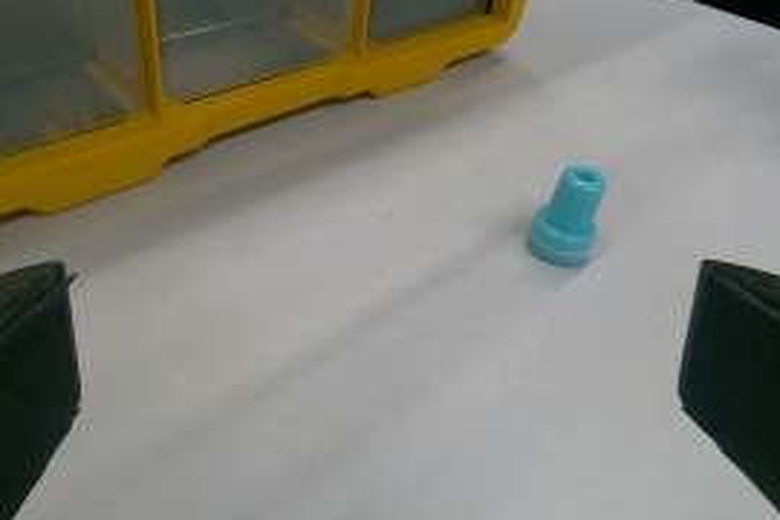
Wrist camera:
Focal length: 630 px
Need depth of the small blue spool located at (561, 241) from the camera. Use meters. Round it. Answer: Approx. 0.25 meters.
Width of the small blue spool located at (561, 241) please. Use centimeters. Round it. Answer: Approx. 2 centimeters.
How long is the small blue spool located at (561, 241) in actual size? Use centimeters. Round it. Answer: Approx. 4 centimeters.
